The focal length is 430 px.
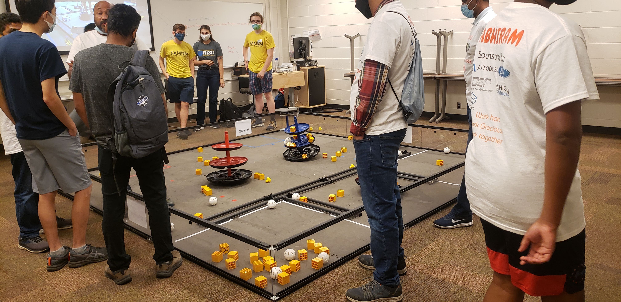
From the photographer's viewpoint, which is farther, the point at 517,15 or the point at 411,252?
the point at 411,252

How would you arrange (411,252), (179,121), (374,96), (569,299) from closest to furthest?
(569,299)
(374,96)
(411,252)
(179,121)

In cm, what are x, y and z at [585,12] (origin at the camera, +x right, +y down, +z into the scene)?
(325, -163, 510)

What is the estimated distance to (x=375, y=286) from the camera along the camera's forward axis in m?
1.90

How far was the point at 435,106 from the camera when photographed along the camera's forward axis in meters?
6.40

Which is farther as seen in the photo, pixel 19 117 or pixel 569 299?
pixel 19 117

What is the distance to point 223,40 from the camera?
742 centimetres

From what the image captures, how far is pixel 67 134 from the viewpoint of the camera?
2320mm

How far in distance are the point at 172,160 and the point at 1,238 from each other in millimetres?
1778

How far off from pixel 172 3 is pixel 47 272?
5317 millimetres

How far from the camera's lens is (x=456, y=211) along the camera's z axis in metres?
2.72

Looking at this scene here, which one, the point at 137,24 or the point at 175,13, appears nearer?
the point at 137,24

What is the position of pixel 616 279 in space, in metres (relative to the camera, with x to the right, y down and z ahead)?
(1.48, 0.62, 2.09)

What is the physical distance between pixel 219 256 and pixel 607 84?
183 inches

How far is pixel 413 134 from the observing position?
4.03m

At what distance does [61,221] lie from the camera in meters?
2.96

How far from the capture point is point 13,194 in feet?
12.0

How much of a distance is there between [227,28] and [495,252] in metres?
7.02

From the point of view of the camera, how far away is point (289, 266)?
222cm

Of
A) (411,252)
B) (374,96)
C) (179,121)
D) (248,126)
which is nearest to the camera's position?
(374,96)

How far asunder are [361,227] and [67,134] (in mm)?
1759

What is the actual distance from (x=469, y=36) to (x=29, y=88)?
2.25 metres

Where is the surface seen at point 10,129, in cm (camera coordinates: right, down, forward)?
(-185, -13, 266)
